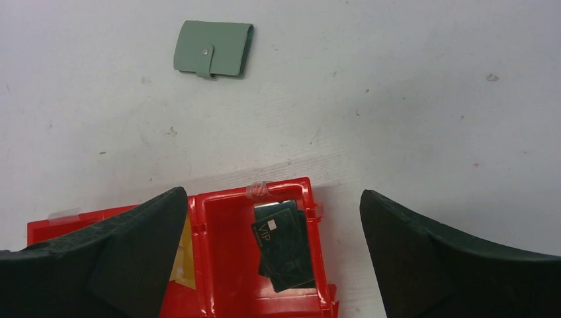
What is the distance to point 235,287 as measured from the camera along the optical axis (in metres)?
0.32

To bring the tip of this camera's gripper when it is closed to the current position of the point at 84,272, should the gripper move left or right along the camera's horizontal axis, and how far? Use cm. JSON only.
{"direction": "left", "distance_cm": 4.4}

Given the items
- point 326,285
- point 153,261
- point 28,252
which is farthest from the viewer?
point 326,285

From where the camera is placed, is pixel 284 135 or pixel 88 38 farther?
pixel 88 38

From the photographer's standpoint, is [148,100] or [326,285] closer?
[326,285]

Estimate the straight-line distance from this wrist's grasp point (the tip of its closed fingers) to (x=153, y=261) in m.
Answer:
0.06

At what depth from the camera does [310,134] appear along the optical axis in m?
0.36

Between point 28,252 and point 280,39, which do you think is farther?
point 280,39

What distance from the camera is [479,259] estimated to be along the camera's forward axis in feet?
0.20

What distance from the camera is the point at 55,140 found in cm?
47.0

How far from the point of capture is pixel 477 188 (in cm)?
30.1

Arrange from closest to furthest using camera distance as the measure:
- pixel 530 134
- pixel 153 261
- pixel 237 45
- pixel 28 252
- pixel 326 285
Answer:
pixel 28 252 < pixel 153 261 < pixel 326 285 < pixel 530 134 < pixel 237 45

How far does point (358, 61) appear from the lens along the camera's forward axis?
351 mm

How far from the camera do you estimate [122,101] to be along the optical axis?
442 mm

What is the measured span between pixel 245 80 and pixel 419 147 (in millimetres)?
234

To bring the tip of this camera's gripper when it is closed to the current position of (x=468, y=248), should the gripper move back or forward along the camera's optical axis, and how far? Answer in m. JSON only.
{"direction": "back", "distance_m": 0.078}

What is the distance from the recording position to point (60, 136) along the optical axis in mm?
467

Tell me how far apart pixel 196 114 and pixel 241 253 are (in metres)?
0.20

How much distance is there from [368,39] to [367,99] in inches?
2.98

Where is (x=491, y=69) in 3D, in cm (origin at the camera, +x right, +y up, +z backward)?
(23.4, 9.8, -31.1)

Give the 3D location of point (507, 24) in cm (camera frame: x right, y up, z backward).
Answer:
(25.2, 14.7, -31.1)

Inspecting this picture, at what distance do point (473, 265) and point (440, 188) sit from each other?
281 mm

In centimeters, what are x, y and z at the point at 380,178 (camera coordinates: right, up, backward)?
(11.7, -2.3, -32.9)

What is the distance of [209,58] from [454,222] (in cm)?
35.4

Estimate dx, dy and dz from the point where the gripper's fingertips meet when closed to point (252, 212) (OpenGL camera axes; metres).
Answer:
(-0.030, -0.049, -0.213)

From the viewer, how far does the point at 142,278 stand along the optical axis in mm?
99

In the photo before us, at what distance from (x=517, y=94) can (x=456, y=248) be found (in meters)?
0.33
